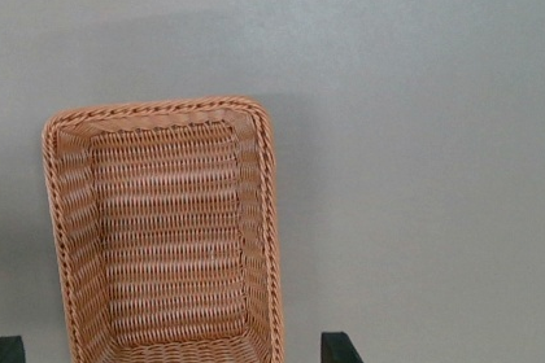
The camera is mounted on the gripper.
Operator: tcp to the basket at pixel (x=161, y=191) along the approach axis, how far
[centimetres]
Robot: Around 43.6cm to go.
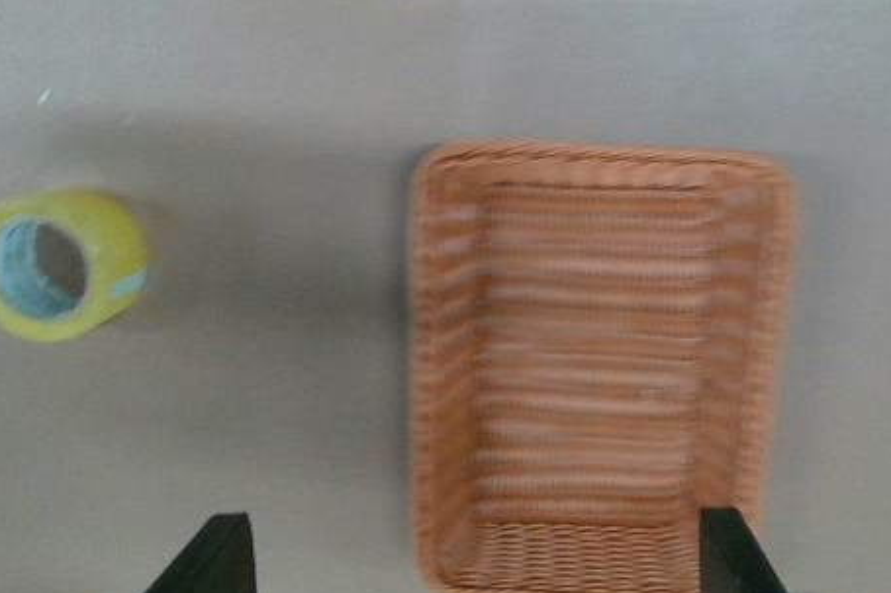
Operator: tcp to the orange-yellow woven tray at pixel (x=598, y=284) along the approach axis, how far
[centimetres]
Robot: Around 39.9cm to go.
